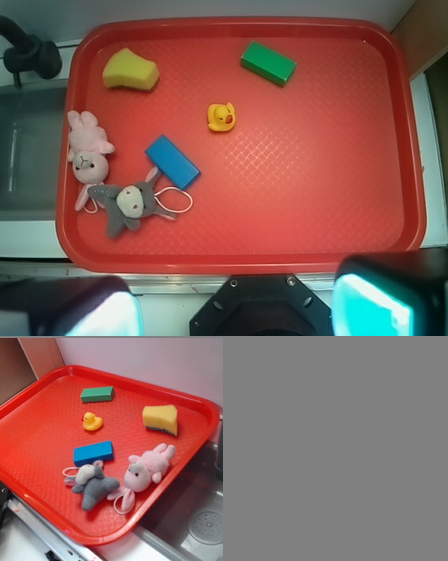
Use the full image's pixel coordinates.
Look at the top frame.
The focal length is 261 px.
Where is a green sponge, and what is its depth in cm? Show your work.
Location: (130, 70)
Endpoints: (104, 66), (158, 70)
Apparent size = √((158 - 104)² + (70 - 66)²) = 54 px
Real size ≈ 6.0 cm
Depth = focal length × real size / apparent size = 261 × 6.0 / 54 = 29.0 cm
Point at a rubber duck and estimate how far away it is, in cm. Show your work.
Location: (221, 115)
Endpoints: (207, 117), (235, 117)
Apparent size = 235 - 207 = 28 px
Real size ≈ 3.0 cm
Depth = focal length × real size / apparent size = 261 × 3.0 / 28 = 28.0 cm
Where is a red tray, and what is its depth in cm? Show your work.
Location: (331, 233)
Endpoints: (241, 17), (241, 274)
Apparent size = 274 - 17 = 257 px
Real size ≈ 29.2 cm
Depth = focal length × real size / apparent size = 261 × 29.2 / 257 = 29.7 cm
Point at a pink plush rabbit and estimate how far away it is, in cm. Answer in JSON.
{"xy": [85, 149], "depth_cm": 26.2}
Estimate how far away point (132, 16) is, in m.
0.297
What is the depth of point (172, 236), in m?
0.278
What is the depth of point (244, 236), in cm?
28.0
